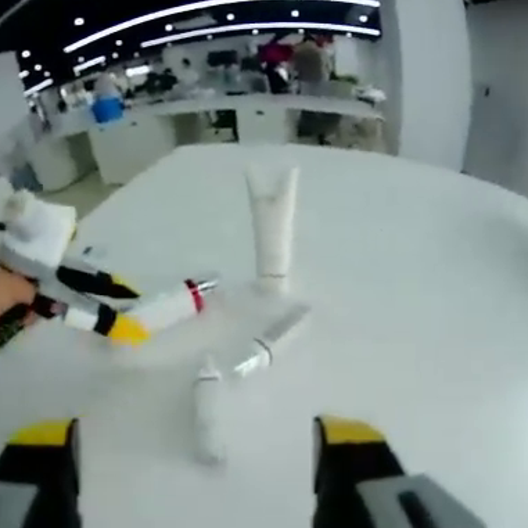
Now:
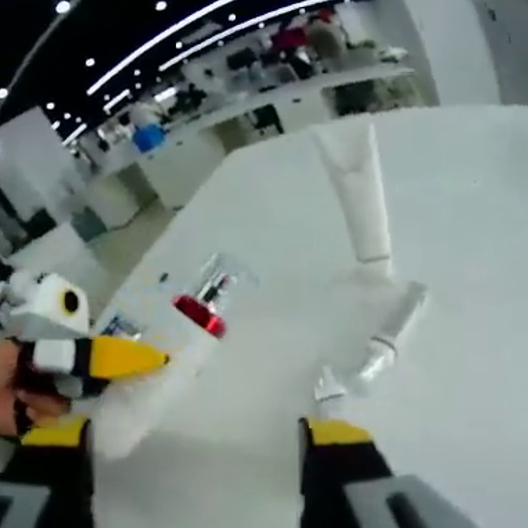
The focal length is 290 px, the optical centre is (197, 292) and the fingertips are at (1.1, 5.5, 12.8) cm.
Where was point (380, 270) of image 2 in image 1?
[275, 286]
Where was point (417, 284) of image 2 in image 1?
[302, 305]
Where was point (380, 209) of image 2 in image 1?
[285, 237]
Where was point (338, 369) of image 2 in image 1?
[219, 360]
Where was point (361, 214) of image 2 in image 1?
[267, 236]
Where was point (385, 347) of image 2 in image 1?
[263, 349]
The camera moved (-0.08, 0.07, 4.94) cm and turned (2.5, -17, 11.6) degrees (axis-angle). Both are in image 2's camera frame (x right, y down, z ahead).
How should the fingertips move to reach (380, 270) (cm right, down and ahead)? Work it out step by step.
Match in image 1: (275, 286)
Lens distortion: too large to triangulate
Depth by eye ≈ 27.6 cm
Right of the camera ≈ 20.4 cm
Down from the camera ≈ -2.4 cm
From the fingertips = (right, down, depth) - fingertips = (20.4, -2.4, 27.6) - (1.1, 5.5, 12.8) = (19.3, -7.9, 14.8) cm
Between the fingers? no
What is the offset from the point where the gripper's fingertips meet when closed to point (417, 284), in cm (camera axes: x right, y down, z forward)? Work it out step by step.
Match in image 1: (302, 305)
Lens distortion: too large to triangulate
Depth by eye ≈ 22.2 cm
Right of the camera ≈ 21.4 cm
Down from the camera ≈ -0.7 cm
From the fingertips = (right, down, depth) - fingertips = (21.4, -0.7, 22.2) - (1.1, 5.5, 12.8) = (20.3, -6.2, 9.4) cm
Between the fingers? no
